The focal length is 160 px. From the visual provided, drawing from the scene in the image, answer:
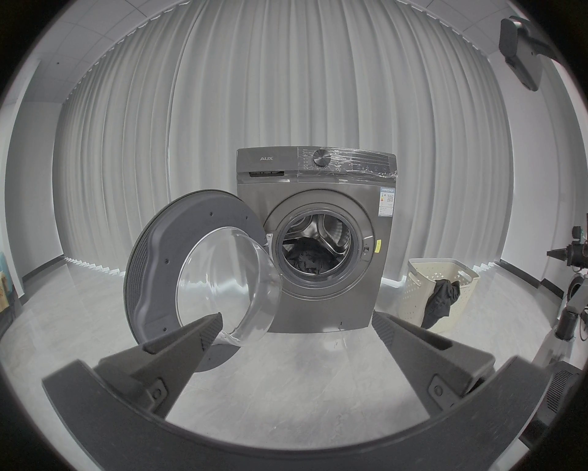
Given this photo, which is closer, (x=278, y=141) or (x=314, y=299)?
(x=314, y=299)

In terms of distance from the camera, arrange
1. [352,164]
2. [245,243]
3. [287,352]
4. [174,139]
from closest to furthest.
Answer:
[245,243], [352,164], [287,352], [174,139]

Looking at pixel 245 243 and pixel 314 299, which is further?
pixel 314 299

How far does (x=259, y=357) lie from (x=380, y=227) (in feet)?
2.550

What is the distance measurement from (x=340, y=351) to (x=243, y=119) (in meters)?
1.451

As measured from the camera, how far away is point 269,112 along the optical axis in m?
0.855

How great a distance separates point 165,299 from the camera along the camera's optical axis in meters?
0.215

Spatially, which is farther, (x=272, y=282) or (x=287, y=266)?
(x=287, y=266)

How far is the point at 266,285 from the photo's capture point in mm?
471

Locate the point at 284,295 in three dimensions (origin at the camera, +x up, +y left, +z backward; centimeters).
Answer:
(-26.5, 3.9, -66.6)

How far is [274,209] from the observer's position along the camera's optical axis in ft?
1.869

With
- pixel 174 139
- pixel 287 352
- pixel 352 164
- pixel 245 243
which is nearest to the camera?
pixel 245 243

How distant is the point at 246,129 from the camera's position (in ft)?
2.970

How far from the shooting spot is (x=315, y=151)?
19.63 inches

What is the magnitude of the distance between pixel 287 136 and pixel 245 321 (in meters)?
1.005

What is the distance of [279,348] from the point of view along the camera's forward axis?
0.658m

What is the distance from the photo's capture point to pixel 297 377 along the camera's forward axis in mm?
513

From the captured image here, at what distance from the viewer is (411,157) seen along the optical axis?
87.2 centimetres

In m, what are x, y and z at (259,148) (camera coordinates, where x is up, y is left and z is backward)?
(0.299, 0.120, -0.506)

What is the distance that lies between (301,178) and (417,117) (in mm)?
1065

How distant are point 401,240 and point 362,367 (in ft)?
2.964

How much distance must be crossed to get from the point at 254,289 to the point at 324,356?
48.5cm

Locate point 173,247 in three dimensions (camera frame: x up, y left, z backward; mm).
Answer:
(-23, 207, -232)
